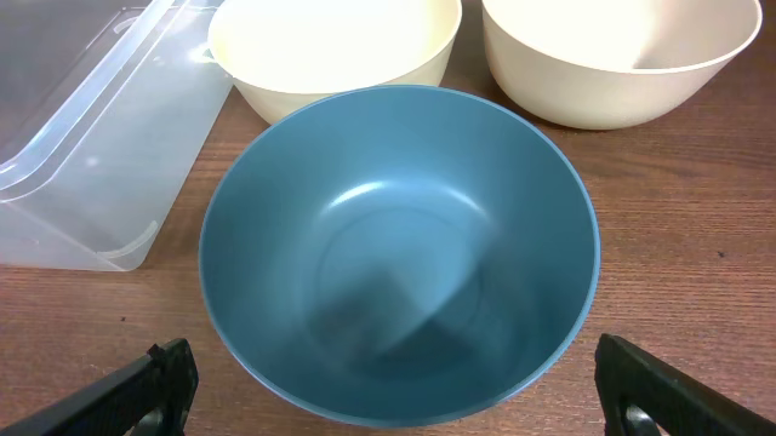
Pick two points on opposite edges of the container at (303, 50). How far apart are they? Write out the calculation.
Real span ≈ 14.9 cm
Edges: (217, 61), (446, 61)
Apparent span = 446 − 217 = 229 px
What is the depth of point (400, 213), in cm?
24.5
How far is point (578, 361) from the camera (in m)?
0.194
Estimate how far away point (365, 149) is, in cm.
23.7
